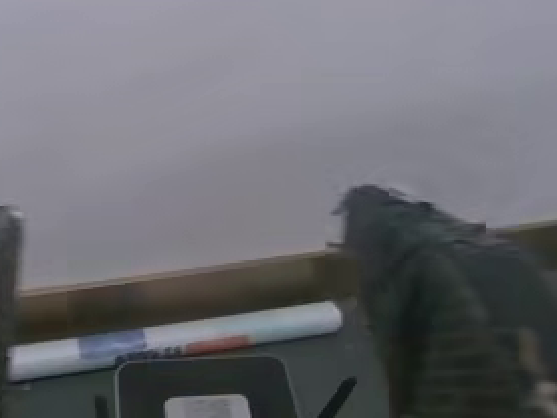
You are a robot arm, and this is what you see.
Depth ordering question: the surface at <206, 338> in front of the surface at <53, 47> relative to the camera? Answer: no
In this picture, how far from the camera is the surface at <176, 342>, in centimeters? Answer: 114.0
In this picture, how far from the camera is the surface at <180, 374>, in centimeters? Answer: 108.6
